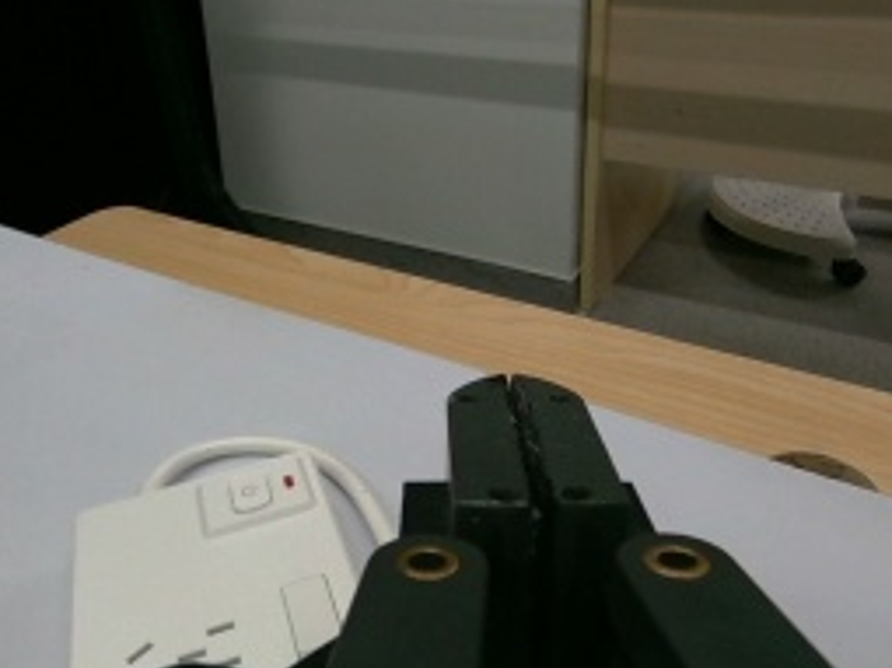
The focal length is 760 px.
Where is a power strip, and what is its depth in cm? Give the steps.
Position in the image: (215, 575)
Endpoints: (75, 630), (342, 536)
Apparent size = √((342 − 75)² + (630 − 536)²) = 283 px
Real size ≈ 8.3 cm
Distance from the camera = focal length × real size ÷ apparent size = 760 × 8.3 ÷ 283 = 22.3 cm
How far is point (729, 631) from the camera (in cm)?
6.0
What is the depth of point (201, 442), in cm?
33.0
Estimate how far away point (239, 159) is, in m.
1.79
